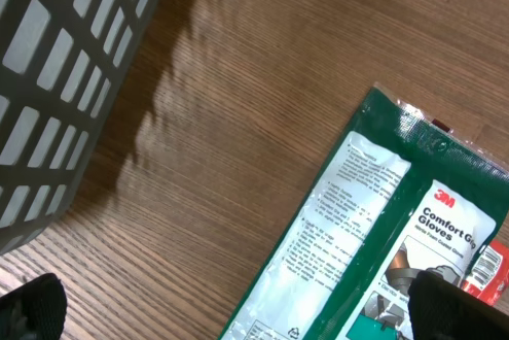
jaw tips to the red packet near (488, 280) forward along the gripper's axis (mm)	118
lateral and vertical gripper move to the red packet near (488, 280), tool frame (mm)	188 right and 109 down
